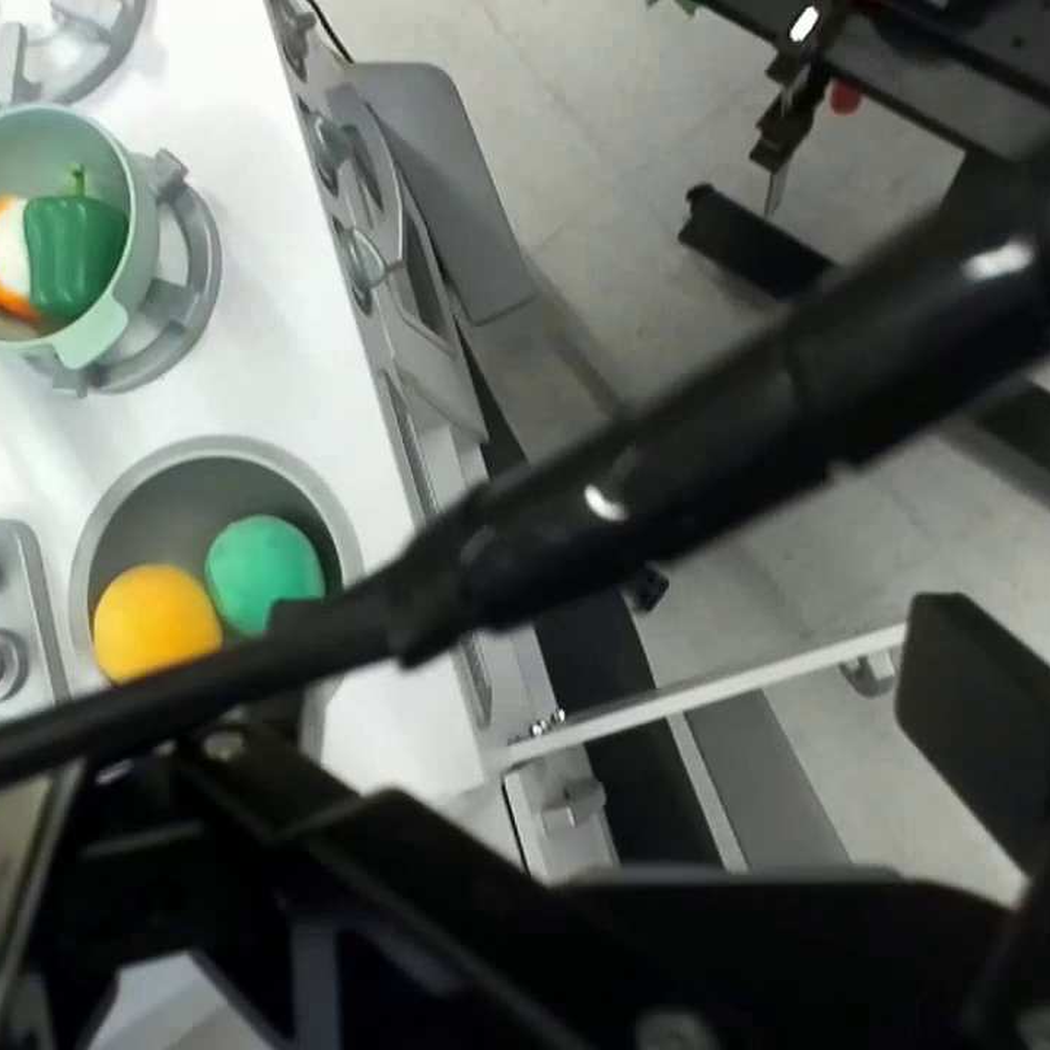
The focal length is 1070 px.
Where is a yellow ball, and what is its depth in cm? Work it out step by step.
Position in the image: (156, 632)
Edge pixels: (92, 637), (208, 598)
Size in the image = sqrt((208 - 92)**2 + (637 - 598)**2) = 122 px
Physical size ~ 6.1 cm
Distance from the camera = focal length * physical size / size in the image = 1070 * 6.1 / 122 = 53.5 cm
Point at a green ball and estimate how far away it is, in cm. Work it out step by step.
Position in the image: (260, 559)
Edge pixels: (213, 599), (308, 539)
Size in the image = sqrt((308 - 213)**2 + (599 - 539)**2) = 112 px
Physical size ~ 5.7 cm
Distance from the camera = focal length * physical size / size in the image = 1070 * 5.7 / 112 = 54.5 cm
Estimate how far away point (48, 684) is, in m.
0.55
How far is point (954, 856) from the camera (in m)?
1.25
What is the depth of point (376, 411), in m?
0.53
